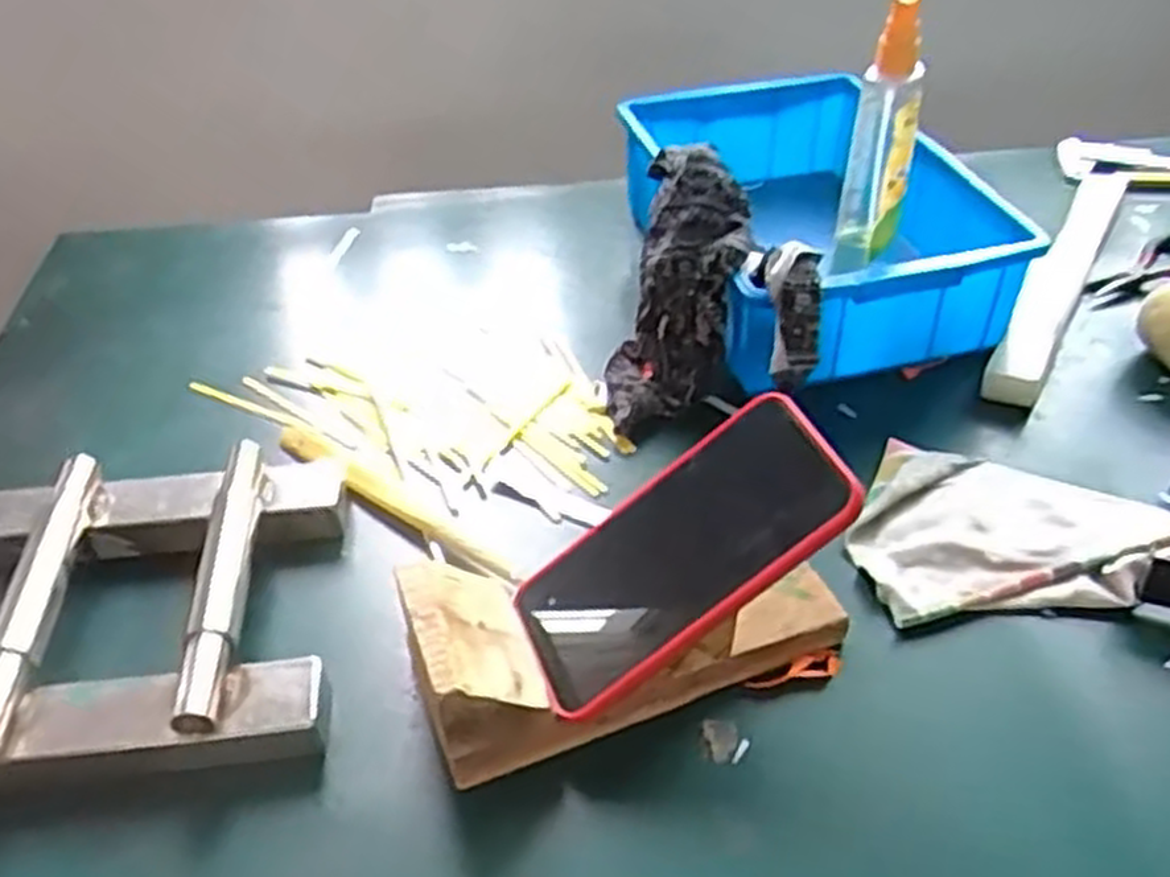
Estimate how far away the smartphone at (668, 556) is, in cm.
47.2
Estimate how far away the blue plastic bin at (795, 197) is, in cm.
74.4
